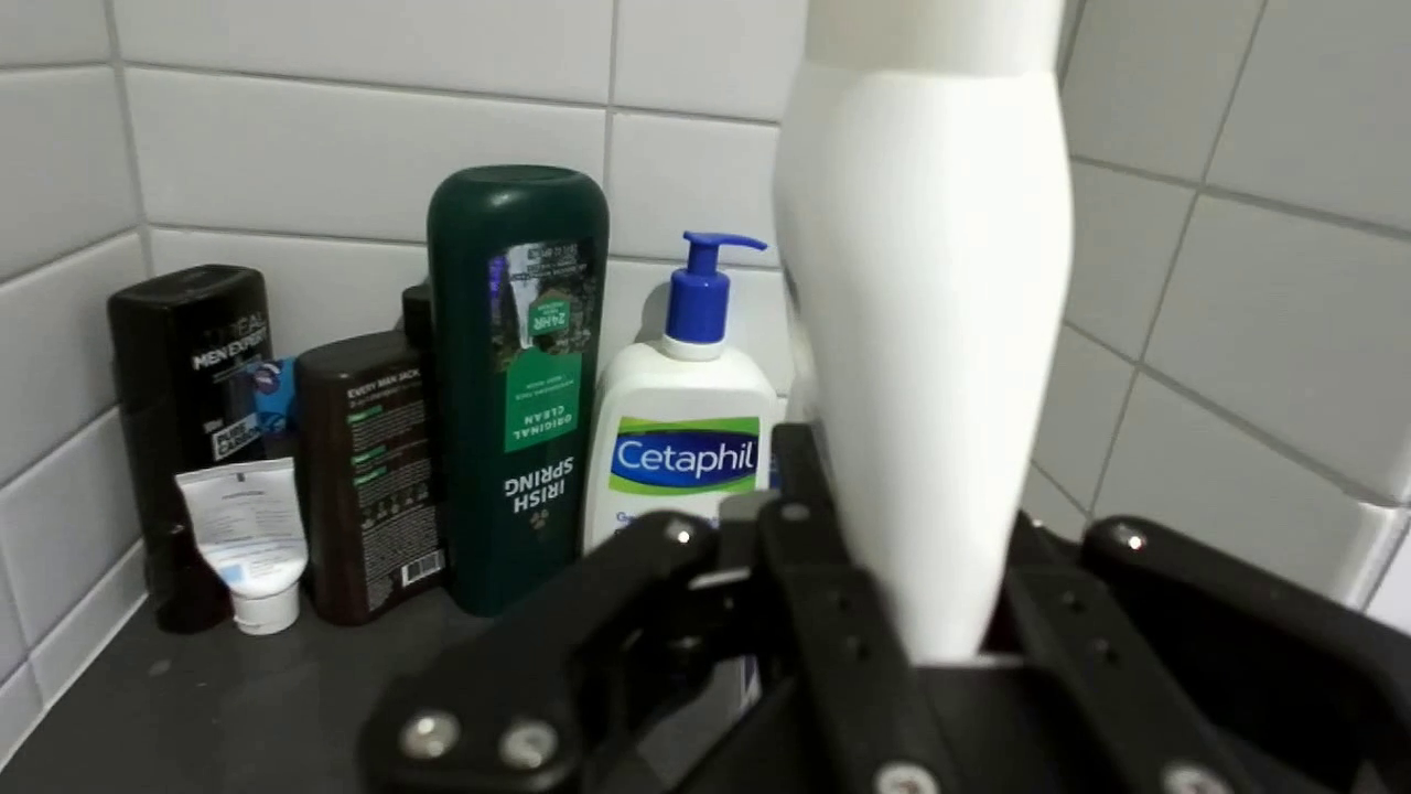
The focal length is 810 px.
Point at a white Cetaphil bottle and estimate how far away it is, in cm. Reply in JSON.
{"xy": [682, 430], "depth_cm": 40.4}
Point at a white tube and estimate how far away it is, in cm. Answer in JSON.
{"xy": [251, 547], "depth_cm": 39.1}
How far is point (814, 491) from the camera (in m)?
0.137
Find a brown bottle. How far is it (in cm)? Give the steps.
Position in the image: (368, 496)
Edge pixels: (357, 337), (376, 617)
Apparent size = √((376 − 357)² + (617 − 337)²) = 281 px
True size ≈ 14.4 cm
Depth = focal length × true size ÷ apparent size = 810 × 14.4 ÷ 281 = 41.5 cm
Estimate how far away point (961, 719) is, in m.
0.087
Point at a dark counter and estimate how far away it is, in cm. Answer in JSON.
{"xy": [321, 707], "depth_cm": 36.6}
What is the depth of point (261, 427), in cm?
40.4
